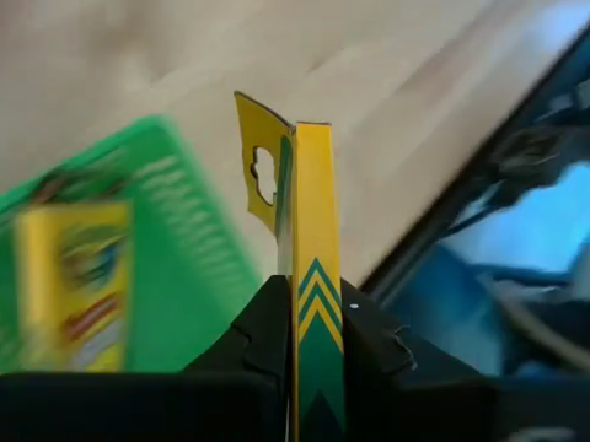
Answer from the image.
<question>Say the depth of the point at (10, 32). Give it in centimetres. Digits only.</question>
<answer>16.8</answer>
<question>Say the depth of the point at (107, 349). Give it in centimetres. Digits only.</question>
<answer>17.4</answer>
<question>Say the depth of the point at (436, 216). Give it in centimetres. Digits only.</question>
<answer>33.6</answer>
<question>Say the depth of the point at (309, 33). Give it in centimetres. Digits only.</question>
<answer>25.5</answer>
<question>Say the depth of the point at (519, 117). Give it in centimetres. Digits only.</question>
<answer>39.3</answer>
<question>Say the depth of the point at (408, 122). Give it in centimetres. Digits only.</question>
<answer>31.3</answer>
